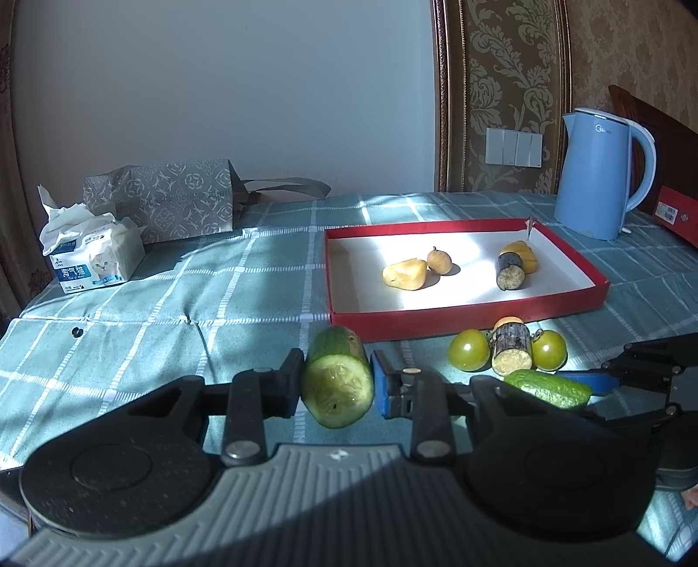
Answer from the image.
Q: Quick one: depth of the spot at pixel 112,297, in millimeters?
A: The depth is 356 mm.
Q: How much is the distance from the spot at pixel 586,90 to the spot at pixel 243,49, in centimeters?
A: Roughly 95.7 cm in a straight line.
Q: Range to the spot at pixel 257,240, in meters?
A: It's roughly 0.479 m from the lens.
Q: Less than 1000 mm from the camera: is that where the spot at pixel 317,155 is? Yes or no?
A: yes
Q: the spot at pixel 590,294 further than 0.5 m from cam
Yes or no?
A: no
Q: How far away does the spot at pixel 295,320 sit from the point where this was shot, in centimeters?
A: Looks like 31.7 cm.
